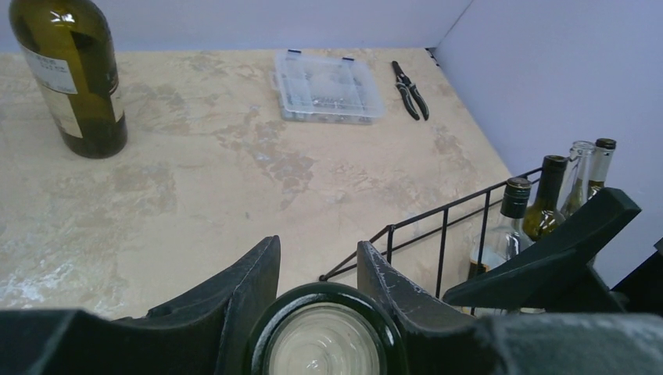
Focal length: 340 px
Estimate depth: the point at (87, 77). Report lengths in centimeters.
About 33.8 cm.
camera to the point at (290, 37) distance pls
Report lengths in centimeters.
About 69.4 cm.
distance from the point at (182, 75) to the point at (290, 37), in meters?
About 0.240 m.
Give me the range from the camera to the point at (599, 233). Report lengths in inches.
About 7.5 in.
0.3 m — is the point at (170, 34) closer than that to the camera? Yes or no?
No.
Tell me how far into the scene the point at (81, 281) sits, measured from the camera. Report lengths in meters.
About 0.381 m.
